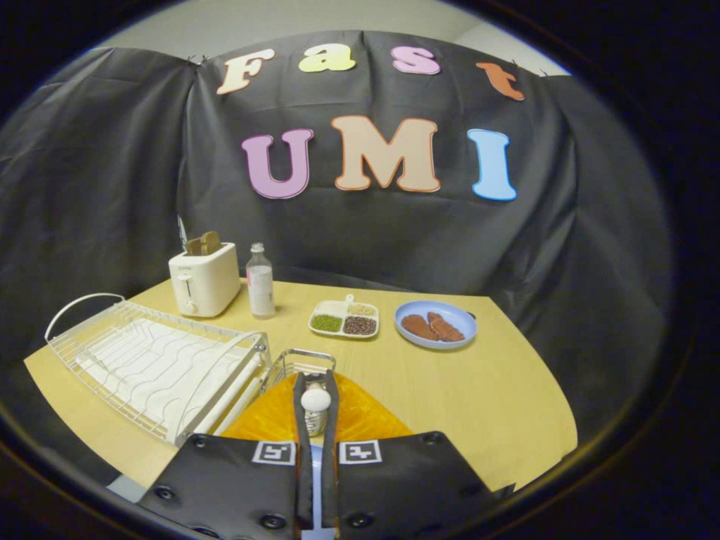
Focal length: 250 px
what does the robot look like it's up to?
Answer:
handling a small white-topped item at the table
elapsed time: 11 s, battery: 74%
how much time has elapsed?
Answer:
11 s
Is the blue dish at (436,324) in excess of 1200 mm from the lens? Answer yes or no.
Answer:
no
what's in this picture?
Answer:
a black gripper reaches over a wooden table with a dish rack, a toaster, a bottle, a divided dish and a blue plate of food, with colorful letters on a black curtain behind.
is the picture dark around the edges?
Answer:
yes, black at the corners
